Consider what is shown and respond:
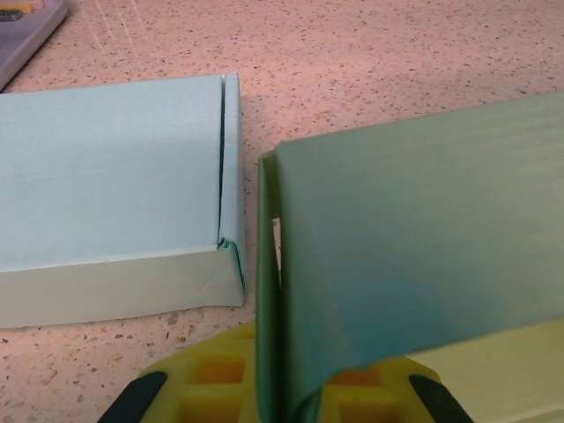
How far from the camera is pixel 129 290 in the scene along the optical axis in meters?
0.13

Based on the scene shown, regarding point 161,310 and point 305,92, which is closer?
point 161,310

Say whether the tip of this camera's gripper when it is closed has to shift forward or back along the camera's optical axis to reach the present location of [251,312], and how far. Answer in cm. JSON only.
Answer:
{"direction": "forward", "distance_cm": 5.1}

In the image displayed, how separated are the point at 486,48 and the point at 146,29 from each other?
0.891 feet

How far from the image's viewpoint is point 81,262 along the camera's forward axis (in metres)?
0.11

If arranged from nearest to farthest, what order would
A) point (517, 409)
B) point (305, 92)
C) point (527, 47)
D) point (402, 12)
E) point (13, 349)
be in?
point (517, 409) < point (13, 349) < point (305, 92) < point (527, 47) < point (402, 12)

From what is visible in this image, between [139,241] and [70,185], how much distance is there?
43mm

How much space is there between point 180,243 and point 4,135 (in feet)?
0.35

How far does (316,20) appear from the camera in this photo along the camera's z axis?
0.29 metres

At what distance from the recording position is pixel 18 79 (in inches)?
9.87

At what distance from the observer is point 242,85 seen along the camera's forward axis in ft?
0.78

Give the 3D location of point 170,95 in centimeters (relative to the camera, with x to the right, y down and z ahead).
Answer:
(-5.3, -5.5, 16.2)

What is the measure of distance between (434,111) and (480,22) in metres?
0.13

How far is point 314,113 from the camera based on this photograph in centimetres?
21.6

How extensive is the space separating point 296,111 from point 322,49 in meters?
0.07

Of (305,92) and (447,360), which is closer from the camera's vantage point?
(447,360)

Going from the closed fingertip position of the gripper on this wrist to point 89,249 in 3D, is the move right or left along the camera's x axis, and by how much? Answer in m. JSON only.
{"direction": "left", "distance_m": 0.066}

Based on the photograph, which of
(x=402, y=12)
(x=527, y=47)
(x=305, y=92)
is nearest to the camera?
(x=305, y=92)

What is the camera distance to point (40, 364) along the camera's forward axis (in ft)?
0.44

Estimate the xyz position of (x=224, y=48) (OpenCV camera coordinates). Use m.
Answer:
(-0.045, -0.127, 0.266)

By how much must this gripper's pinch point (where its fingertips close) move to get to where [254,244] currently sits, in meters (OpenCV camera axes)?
(-0.014, -0.018, 0.069)

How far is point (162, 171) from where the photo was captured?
0.441 ft

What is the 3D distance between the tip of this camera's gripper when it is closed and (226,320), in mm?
56

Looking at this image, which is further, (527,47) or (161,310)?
(527,47)

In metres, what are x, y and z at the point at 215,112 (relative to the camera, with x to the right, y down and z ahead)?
(-0.030, -0.044, 0.154)

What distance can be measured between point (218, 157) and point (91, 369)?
97 millimetres

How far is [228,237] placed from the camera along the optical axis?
0.12 m
